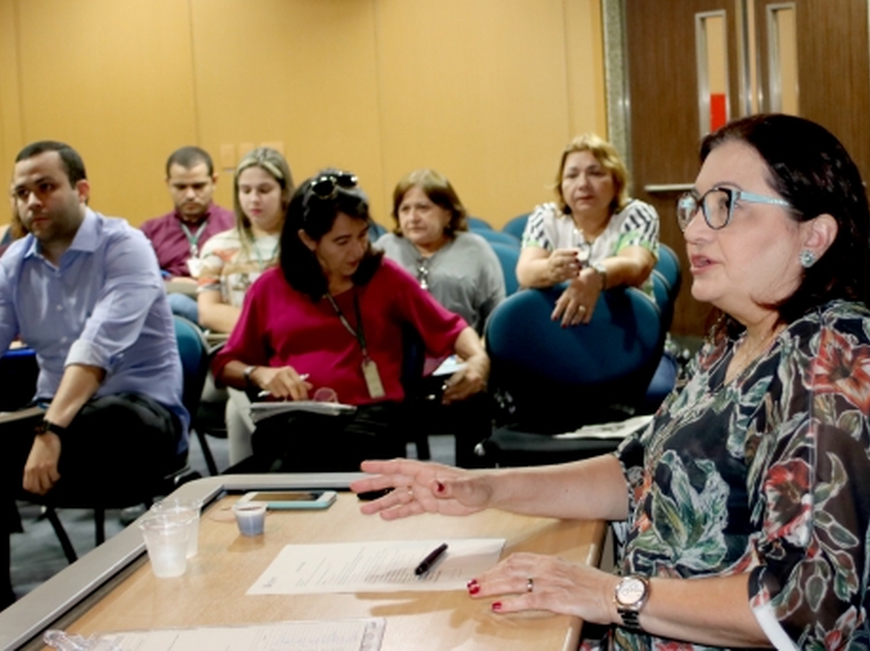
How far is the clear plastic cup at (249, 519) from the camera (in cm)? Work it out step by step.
Edge pixels: (251, 501), (251, 536)
True size ≈ 5.2 cm
Size in pixels = 536 - 501 = 35 px
Focal length ≈ 1160 px
Depth = focal length * true size / size in pixels = 1160 * 5.2 / 35 = 172.3 cm
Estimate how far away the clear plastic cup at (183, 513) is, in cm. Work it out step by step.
Edge pixels: (189, 498), (189, 559)
True size ≈ 8.6 cm
Size in pixels = 559 - 498 = 61 px
Depth = focal length * true size / size in pixels = 1160 * 8.6 / 61 = 163.5 cm
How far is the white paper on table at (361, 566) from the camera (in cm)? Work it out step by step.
Edge pixels: (265, 569), (496, 563)
True size ≈ 30.8 cm
Size in pixels = sqrt((496 - 265)^2 + (569 - 563)^2) = 231 px
Depth = focal length * true size / size in pixels = 1160 * 30.8 / 231 = 154.7 cm
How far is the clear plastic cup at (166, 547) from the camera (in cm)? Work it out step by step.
Edge pixels: (163, 515), (163, 578)
True size ≈ 8.4 cm
Size in pixels = 578 - 515 = 63 px
Depth = focal length * true size / size in pixels = 1160 * 8.4 / 63 = 154.7 cm
